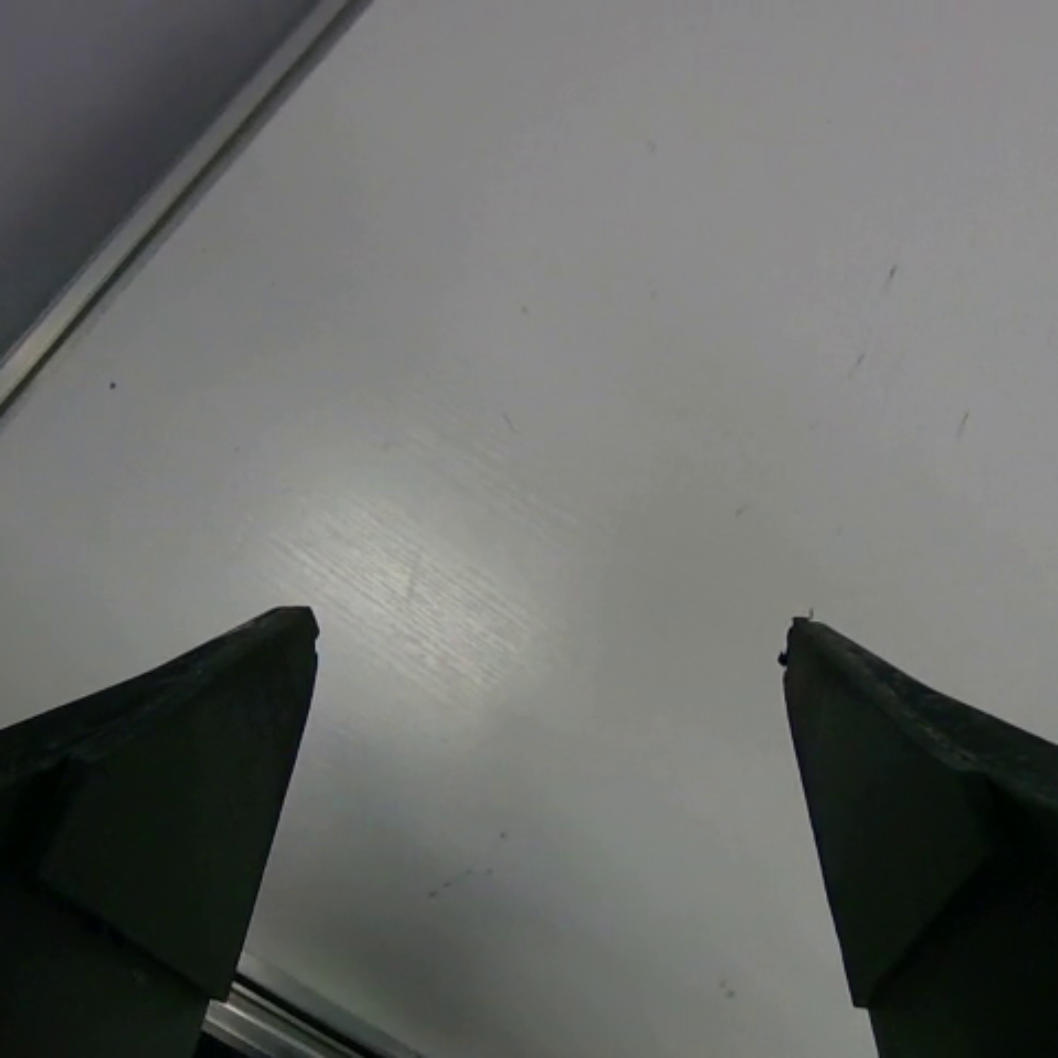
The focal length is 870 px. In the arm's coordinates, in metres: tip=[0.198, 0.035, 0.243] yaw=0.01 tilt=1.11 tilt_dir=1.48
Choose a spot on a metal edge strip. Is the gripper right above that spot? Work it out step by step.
Metal edge strip: at (294, 60)
Spot straight below the gripper: (455, 690)
Gap right in the image ≈ -0.091 m
Gap up in the image ≈ 0.298 m
Image right, in the arm's axes = (cos(yaw), sin(yaw)) = (cos(0.01), sin(0.01)) = (1.000, 0.010)
Image up, in the arm's axes = (-sin(yaw), cos(yaw)) = (-0.010, 1.000)
Move = gap right × image right + gap up × image up = -0.091 × (1.000, 0.010) + 0.298 × (-0.010, 1.000) = (-0.094, 0.297) m
New position = tip + move = (0.198, 0.035) + (-0.094, 0.297) = (0.104, 0.332) m
Distance to move = √((-0.094)² + 0.297²) = 0.312 m
Lined up (within 0.02 m)? 0.312 ≥ 0.02, so no
